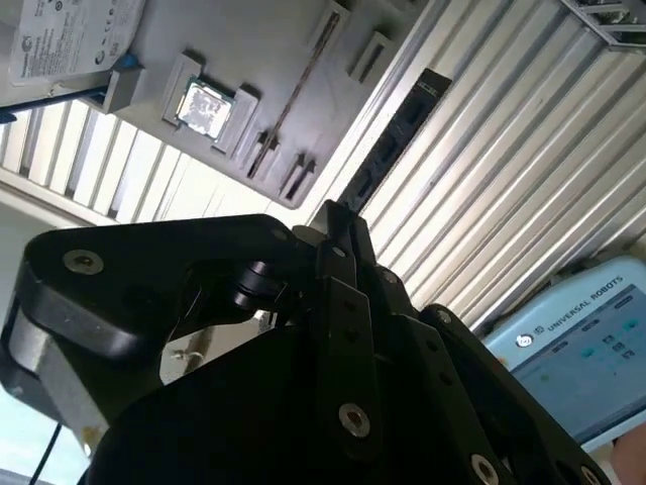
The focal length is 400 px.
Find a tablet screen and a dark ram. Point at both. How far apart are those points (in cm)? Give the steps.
Tablet screen: pixel (585, 345), depth ≈ 36.8 cm
Dark ram: pixel (389, 141), depth ≈ 14.8 cm
Difference in the image plane ≈ 25.8 cm
Depth difference = 36.8 - 14.8 = 22.0 cm
Straight-line distance = √(difference in the image plane² + depth difference²) = √(25.8² + 22.0²) = 33.9 cm
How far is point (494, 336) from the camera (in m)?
0.386
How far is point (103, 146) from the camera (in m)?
0.317
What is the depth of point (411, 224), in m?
0.346
